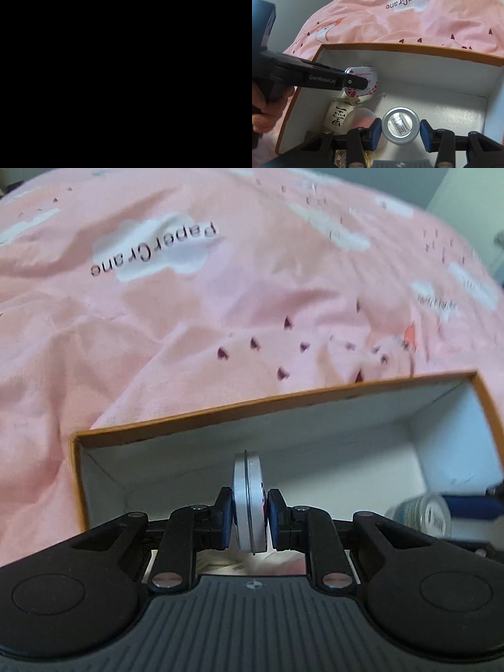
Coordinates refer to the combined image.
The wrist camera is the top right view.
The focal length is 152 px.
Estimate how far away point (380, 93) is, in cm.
29.7
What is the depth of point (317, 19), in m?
0.51
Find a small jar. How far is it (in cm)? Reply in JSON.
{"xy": [400, 126], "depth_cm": 14.2}
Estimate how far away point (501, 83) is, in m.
0.16
